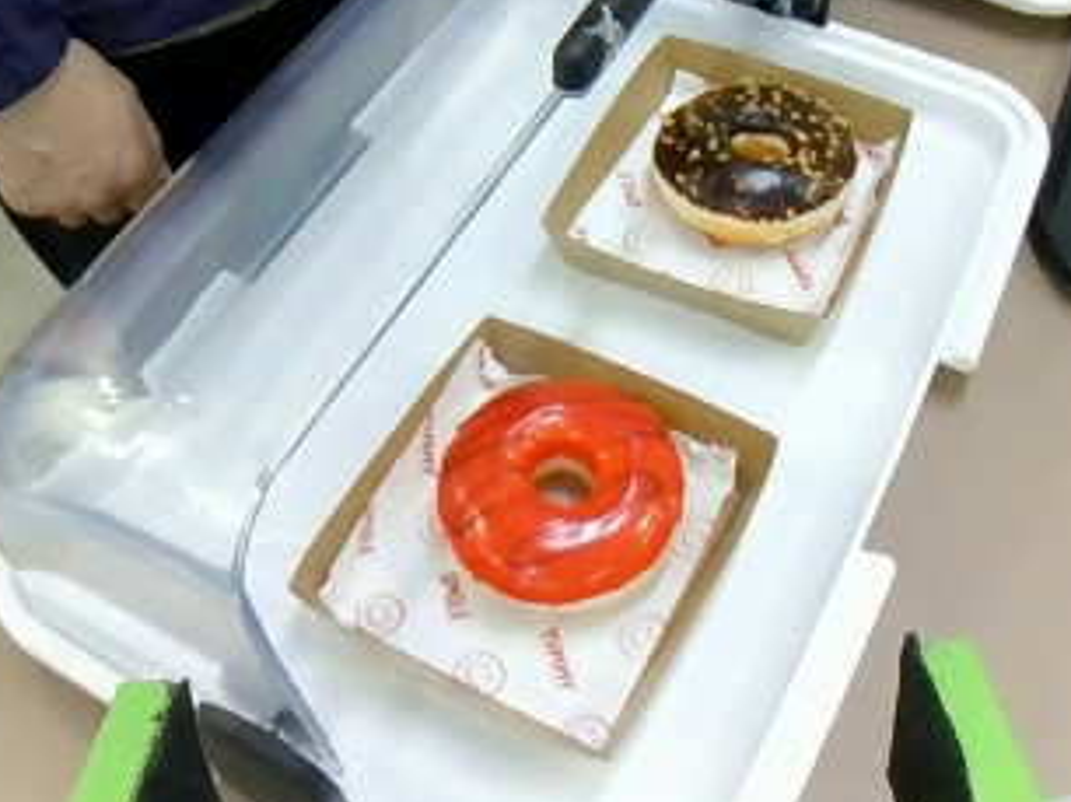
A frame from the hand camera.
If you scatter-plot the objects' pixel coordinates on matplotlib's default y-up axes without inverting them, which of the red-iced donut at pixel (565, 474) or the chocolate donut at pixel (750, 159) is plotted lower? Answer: The chocolate donut
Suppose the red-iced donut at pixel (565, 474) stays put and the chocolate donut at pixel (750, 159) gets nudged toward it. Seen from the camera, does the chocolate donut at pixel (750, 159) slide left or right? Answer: Left
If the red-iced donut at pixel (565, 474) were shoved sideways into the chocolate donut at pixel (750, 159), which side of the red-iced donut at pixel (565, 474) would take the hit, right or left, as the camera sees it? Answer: Right
